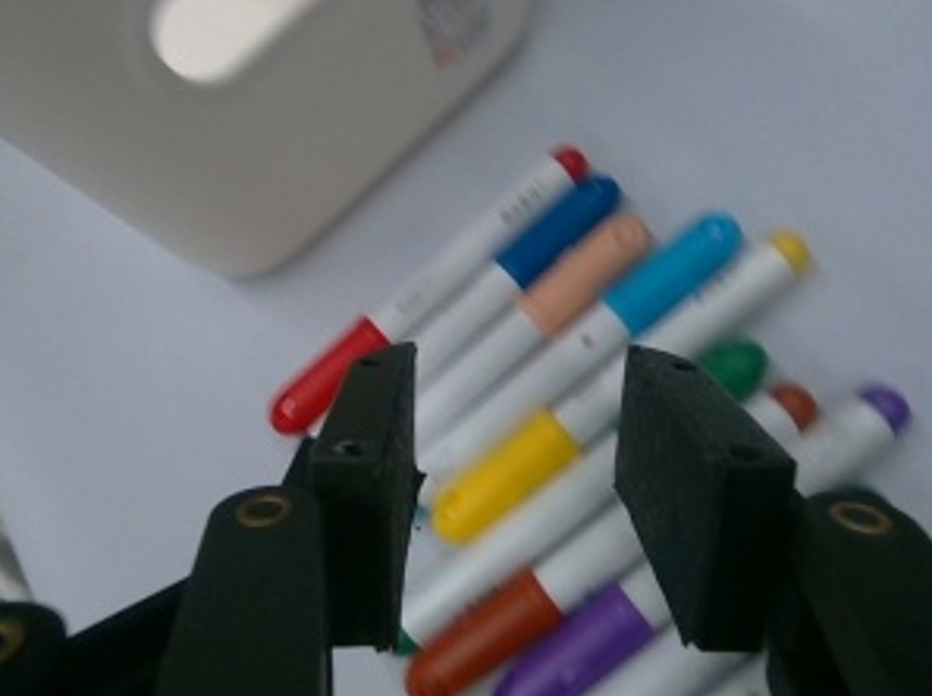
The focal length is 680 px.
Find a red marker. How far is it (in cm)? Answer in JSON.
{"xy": [422, 293], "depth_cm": 22.0}
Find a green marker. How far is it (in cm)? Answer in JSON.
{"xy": [729, 362], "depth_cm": 18.8}
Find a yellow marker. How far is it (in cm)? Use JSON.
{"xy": [604, 384], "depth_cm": 19.6}
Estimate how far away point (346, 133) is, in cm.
21.7
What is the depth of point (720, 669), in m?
0.168
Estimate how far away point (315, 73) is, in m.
0.192
